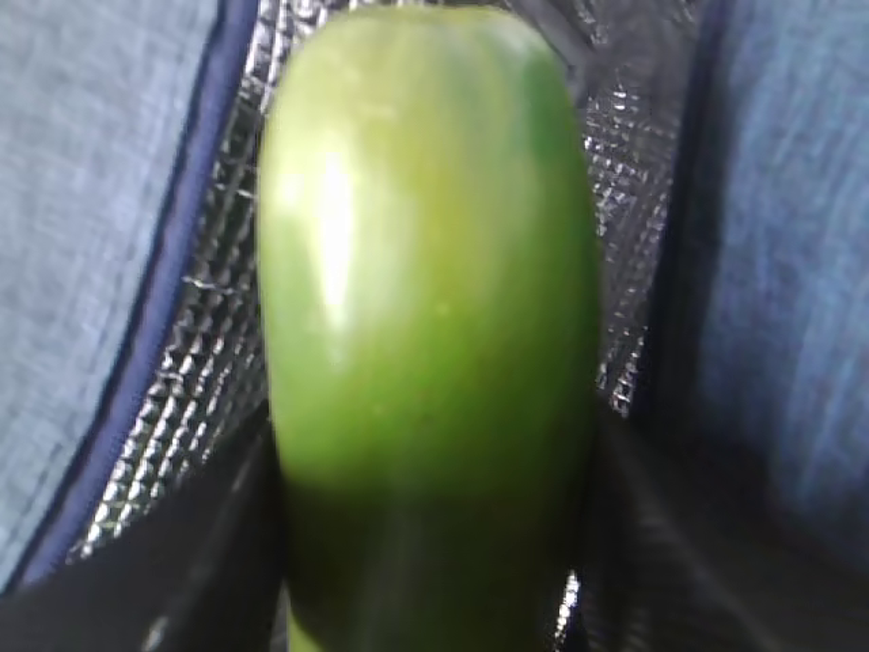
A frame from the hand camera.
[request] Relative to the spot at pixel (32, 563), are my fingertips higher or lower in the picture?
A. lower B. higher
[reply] B
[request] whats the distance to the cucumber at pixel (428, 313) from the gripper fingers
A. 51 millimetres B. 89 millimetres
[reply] A
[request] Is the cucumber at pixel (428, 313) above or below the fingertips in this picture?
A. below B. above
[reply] B
